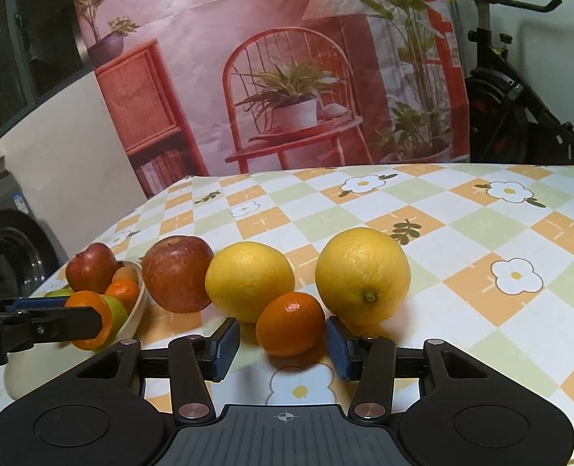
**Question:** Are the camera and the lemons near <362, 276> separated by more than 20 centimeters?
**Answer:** No

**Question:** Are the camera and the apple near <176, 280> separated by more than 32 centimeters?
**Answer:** No

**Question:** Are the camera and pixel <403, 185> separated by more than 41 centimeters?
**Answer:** No

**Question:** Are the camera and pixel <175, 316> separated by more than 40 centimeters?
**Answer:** No

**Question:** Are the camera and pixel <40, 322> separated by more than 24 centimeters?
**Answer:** No

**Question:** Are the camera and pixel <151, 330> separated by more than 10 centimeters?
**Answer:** Yes

